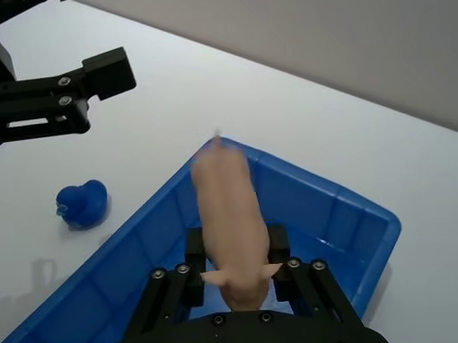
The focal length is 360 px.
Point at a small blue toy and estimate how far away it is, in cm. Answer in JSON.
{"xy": [82, 205], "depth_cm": 34.1}
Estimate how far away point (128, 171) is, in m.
0.416
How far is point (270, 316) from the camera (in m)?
0.113
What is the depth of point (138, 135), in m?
0.455
